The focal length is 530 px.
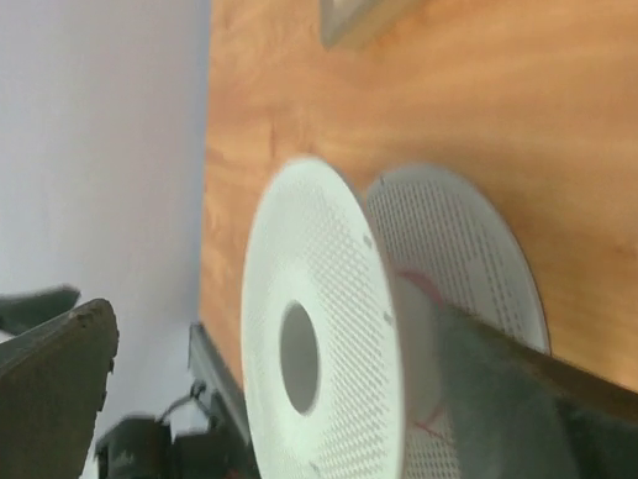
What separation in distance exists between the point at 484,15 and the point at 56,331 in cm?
21.5

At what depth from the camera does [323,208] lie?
0.762 feet

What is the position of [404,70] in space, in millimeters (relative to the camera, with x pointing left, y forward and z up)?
(-47, 296, 93)

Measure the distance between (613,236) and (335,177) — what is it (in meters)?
0.103

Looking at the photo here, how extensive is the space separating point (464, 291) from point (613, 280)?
0.074 meters

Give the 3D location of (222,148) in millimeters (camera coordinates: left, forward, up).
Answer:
(125, 683, 117)

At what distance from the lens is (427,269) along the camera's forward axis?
0.272 m

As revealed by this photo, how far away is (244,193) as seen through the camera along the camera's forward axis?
58.5cm

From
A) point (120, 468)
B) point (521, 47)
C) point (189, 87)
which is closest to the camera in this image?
point (521, 47)

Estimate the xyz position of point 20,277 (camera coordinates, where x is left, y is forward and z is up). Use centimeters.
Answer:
(44.2, 75.7, -5.6)

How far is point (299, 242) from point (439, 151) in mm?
83

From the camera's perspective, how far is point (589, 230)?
190 millimetres

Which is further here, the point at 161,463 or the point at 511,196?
the point at 161,463

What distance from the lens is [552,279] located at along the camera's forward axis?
20.4 centimetres

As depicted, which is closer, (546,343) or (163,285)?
(546,343)

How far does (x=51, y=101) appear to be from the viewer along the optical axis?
0.729 metres

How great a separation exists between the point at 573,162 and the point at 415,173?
98 mm

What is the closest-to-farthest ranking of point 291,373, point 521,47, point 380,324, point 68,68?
point 380,324 < point 521,47 < point 291,373 < point 68,68

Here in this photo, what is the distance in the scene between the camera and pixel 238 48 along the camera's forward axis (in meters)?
0.614

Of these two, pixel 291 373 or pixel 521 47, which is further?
pixel 291 373

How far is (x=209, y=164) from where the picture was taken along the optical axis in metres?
0.760

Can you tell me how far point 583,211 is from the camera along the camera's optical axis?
19.2cm

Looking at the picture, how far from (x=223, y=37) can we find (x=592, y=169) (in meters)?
0.579
